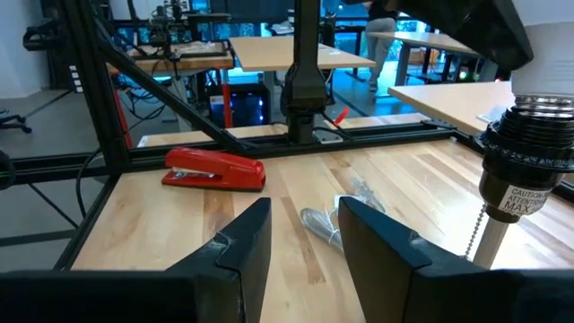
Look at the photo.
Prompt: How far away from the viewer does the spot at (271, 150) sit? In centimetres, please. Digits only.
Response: 59.8

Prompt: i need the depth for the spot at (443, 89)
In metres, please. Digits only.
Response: 1.072

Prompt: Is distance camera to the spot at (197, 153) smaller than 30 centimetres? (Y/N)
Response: N

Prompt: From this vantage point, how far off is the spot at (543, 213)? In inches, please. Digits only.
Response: 17.2

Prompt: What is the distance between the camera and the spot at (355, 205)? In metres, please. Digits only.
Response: 0.098

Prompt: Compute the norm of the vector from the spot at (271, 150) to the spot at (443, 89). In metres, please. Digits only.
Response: 0.808

